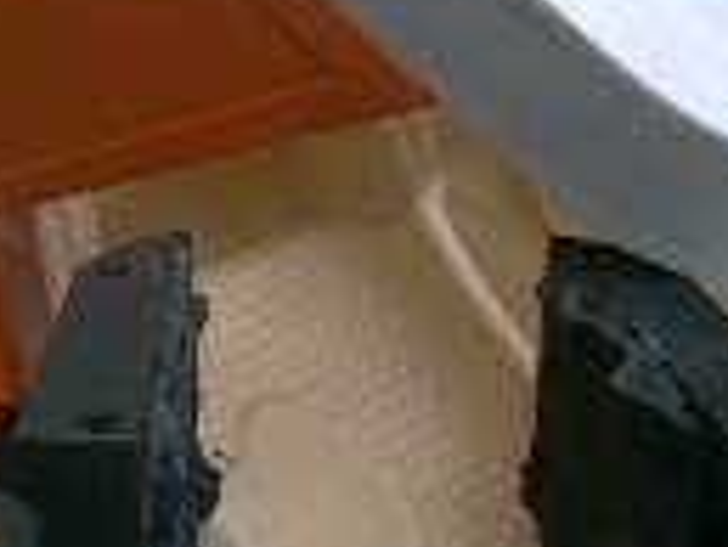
I need to know: is the spot at 612,121 over 4 inches from the camera? Yes or no?
=> no
Work out which of the spot at 189,109 and the spot at 290,318 is closer to the camera. Tell me briefly.
=> The spot at 189,109, I think.
Depth of the spot at 25,324 from the viewer? (Unit: inches) Tell me briefly.
=> 6.9 inches.
What distance is there between the spot at 25,324 and the spot at 104,538? (Unit: inches) Tell me briefly.
=> roughly 4.2 inches
the camera and the spot at 104,538 more than 2 inches apart? Yes or no?
=> yes
